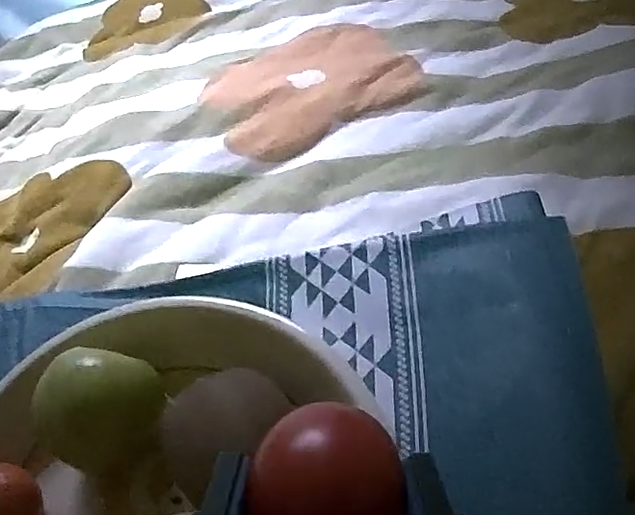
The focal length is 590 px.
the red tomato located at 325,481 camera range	99 millimetres
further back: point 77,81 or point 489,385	Point 77,81
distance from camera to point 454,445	204 millimetres
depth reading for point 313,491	99 millimetres
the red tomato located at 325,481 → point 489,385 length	132 millimetres
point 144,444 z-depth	207 millimetres
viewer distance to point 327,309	264 millimetres
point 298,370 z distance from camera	214 millimetres
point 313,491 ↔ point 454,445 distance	120 millimetres
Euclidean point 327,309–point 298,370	54 millimetres
